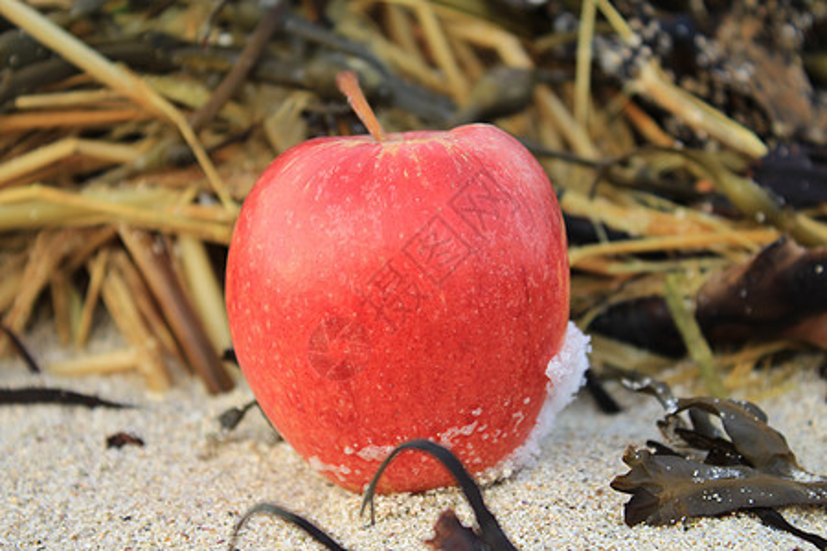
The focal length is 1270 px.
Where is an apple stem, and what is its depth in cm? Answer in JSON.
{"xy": [359, 103], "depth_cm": 28.6}
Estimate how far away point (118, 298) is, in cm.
38.2
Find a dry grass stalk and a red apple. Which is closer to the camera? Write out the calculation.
Dry grass stalk: at (669, 243), depth ≈ 34.8 cm
Red apple: at (399, 300), depth ≈ 25.6 cm
Comparison: 25.6 < 34.8
Closer to the camera: red apple
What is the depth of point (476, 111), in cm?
37.8
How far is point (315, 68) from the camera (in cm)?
36.7
